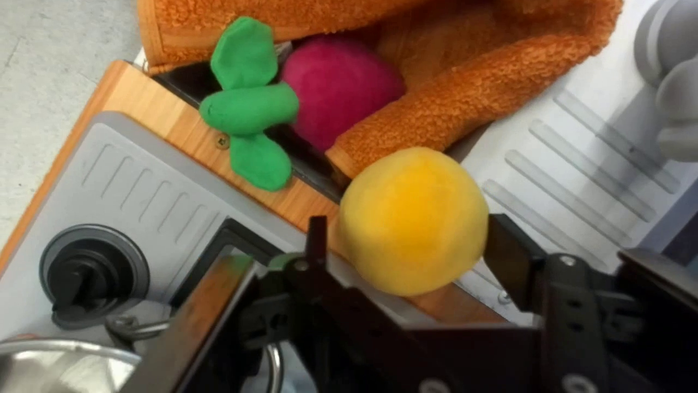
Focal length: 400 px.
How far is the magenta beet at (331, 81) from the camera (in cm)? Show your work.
Physical size ≈ 4.6 cm
Opposite edges: (303, 42), (360, 120)
Size in pixels = √((360 − 303)² + (120 − 42)²) = 97 px
Distance from the camera = focal length × physical size / size in pixels = 400 × 4.6 / 97 = 19.0 cm
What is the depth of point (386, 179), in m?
0.155
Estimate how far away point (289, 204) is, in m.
0.200
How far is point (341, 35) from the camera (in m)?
0.198
